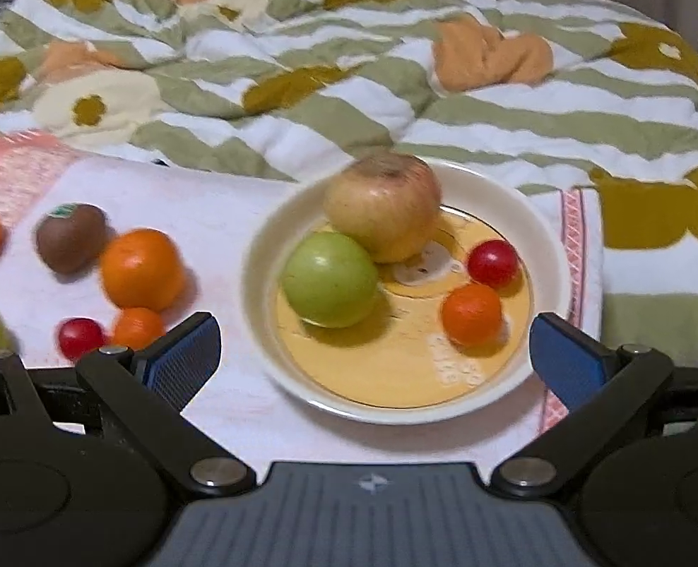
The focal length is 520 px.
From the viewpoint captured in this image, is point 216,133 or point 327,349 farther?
point 216,133

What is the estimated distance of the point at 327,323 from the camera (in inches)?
11.72

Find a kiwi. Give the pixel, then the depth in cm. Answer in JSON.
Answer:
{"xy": [71, 237], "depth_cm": 35.6}

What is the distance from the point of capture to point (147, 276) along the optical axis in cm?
31.7

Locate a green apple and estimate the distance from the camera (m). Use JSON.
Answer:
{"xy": [329, 279], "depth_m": 0.288}

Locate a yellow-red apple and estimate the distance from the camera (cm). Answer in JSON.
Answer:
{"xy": [386, 202], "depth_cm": 30.3}

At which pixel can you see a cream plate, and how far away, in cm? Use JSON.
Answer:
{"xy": [548, 241], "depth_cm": 31.2}

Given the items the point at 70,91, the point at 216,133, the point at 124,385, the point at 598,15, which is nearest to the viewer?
the point at 124,385

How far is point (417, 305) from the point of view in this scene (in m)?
0.326

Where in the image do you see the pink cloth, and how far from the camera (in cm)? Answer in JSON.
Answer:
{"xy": [223, 212], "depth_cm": 40.2}

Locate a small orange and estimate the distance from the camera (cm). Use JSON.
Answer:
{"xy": [472, 315], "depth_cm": 28.6}

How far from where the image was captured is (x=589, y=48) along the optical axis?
2.721ft

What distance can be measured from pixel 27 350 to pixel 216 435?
0.539ft

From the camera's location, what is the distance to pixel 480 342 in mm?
292

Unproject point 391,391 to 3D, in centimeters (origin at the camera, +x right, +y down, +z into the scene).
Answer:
(2.3, 6.1, 29.0)

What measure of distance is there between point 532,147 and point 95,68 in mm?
851

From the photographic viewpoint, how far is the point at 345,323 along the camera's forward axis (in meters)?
0.298

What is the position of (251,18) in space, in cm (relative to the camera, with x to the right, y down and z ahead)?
(-21.9, -56.9, 103.3)

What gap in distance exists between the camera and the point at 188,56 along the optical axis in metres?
0.975

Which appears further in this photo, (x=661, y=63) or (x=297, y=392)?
(x=661, y=63)

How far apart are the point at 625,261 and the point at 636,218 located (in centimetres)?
5.4

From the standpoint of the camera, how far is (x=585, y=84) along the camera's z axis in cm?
76.9

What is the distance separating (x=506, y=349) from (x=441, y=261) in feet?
0.257
